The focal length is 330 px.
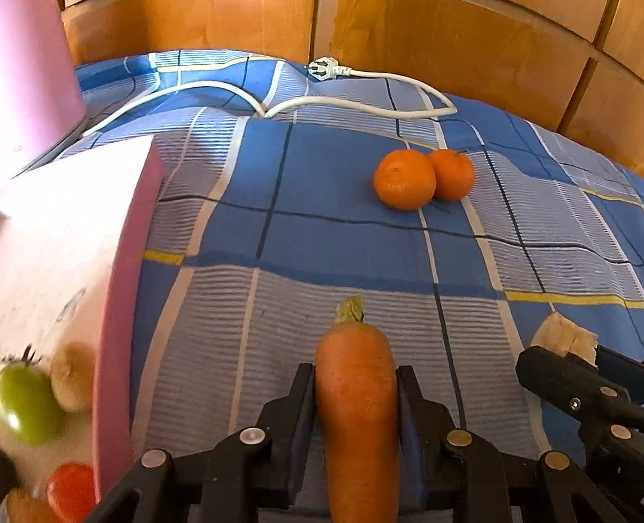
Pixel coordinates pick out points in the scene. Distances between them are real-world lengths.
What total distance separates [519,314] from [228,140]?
0.223 m

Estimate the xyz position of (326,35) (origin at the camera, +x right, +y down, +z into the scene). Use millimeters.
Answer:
(-2, -276, 332)

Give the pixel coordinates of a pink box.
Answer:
[62, 247]

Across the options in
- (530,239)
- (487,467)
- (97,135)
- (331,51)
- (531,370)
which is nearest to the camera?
(487,467)

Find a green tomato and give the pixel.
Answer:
(28, 404)

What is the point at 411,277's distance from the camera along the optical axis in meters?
0.169

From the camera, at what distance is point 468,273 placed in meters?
0.176

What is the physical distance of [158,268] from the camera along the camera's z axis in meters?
0.155

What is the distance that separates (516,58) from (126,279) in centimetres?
48.2

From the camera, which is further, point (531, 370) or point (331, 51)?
point (331, 51)

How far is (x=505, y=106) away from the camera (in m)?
0.378

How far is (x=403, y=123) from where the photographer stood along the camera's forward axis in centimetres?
28.0

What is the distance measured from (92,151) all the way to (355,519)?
0.818 ft

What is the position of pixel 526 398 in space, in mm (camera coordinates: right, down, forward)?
(95, 63, 123)

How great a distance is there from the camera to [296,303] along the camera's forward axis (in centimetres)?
15.1

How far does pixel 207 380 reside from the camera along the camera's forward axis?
12.0cm

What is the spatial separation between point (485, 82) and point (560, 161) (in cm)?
14.8

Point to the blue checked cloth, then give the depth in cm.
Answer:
(303, 247), 17.5 cm

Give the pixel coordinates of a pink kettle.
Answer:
(14,65)

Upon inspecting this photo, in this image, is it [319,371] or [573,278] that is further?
[573,278]

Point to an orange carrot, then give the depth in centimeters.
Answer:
[357,445], 8.8 centimeters

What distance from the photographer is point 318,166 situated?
0.221m
